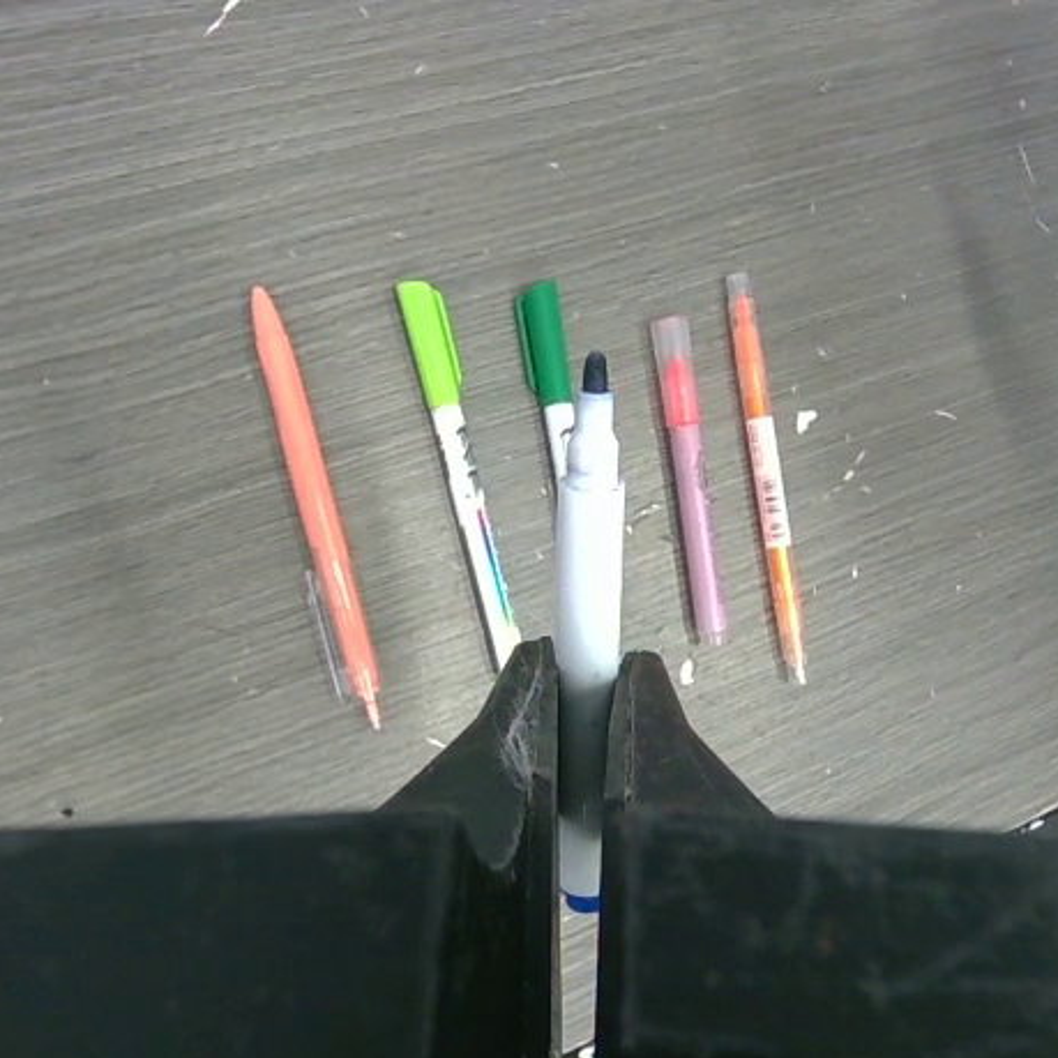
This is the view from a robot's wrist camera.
Suppose the orange pen at (277,358) leans over sideways onto the white pen at (591,494). Which side of the orange pen at (277,358) should be propped, right or left, camera's view?

right

If a radar at the camera scanned the scene, which of the orange pen at (277,358) or the white pen at (591,494) would give the shorter echo delay?

the white pen

If the camera may only move in a straight line, which of the white pen at (591,494) or the orange pen at (277,358) is the longer trip to bump?

the orange pen

Moving a pointer leftward across the image, is the white pen at (591,494) reached after the orange pen at (277,358)?

no

